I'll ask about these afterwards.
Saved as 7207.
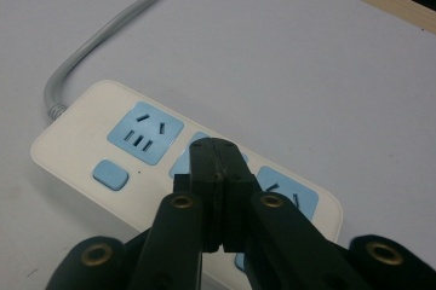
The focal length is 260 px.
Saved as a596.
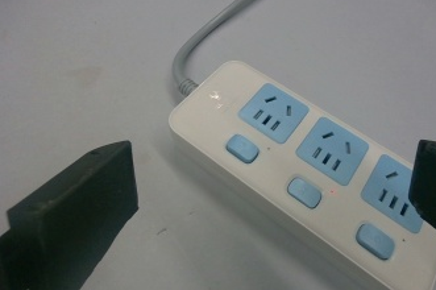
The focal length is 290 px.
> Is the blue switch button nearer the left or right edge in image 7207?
Left.
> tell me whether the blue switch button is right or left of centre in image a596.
Right.
